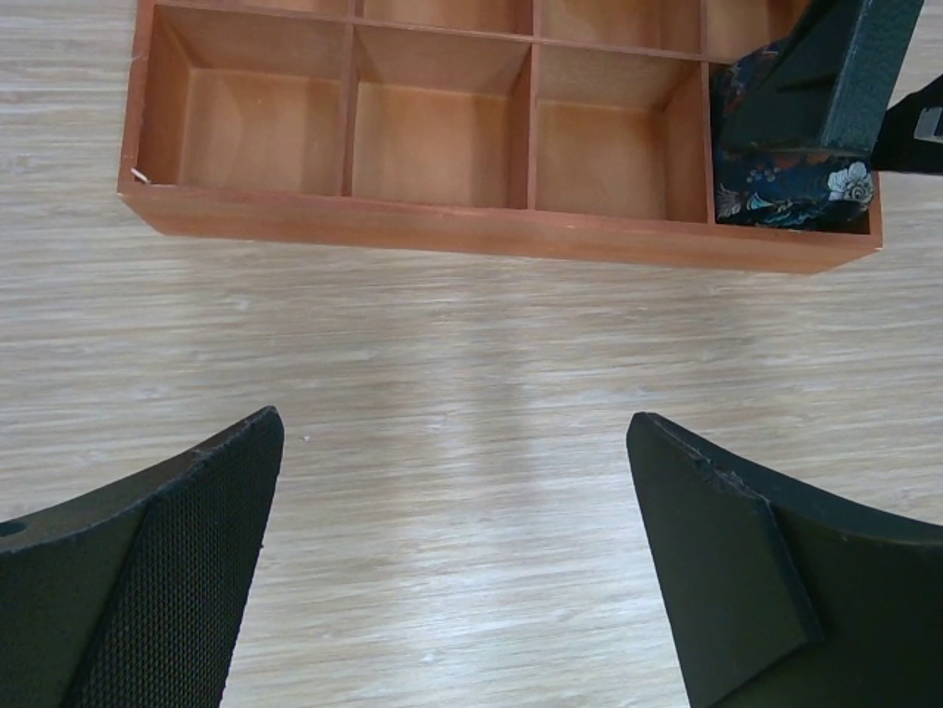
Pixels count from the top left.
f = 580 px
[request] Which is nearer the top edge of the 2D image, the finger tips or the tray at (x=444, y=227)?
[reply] The tray at (x=444, y=227)
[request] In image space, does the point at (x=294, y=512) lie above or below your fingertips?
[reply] Below
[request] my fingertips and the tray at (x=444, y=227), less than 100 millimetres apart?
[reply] No
